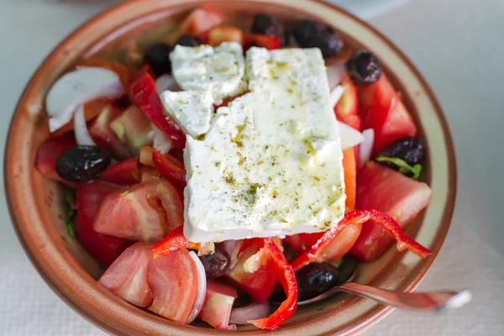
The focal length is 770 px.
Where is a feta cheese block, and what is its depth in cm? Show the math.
Pixel: (268, 155)
Opposite edges: (226, 239), (317, 49)
Apparent size = √((317 − 226)² + (239 − 49)²) = 211 px
True size ≈ 8.8 cm
Depth = focal length × true size / apparent size = 770 × 8.8 / 211 = 32.1 cm
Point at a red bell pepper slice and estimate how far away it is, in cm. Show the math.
Pixel: (360, 220)
Opposite edges: (295, 259), (427, 249)
Apparent size = √((427 − 295)² + (259 − 249)²) = 132 px
True size ≈ 5.8 cm
Depth = focal length × true size / apparent size = 770 × 5.8 / 132 = 33.8 cm
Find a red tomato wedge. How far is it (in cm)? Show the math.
Pixel: (388, 202)
Opposite edges: (364, 260), (399, 173)
Apparent size = √((399 − 364)² + (260 − 173)²) = 94 px
True size ≈ 4.2 cm
Depth = focal length × true size / apparent size = 770 × 4.2 / 94 = 34.4 cm
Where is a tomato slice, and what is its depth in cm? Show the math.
Pixel: (141, 212)
Opposite edges: (94, 222), (182, 203)
Apparent size = √((182 − 94)² + (222 − 203)²) = 90 px
True size ≈ 3.9 cm
Depth = focal length × true size / apparent size = 770 × 3.9 / 90 = 33.4 cm
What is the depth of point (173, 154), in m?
0.348
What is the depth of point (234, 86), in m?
0.342
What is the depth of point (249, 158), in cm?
32.3
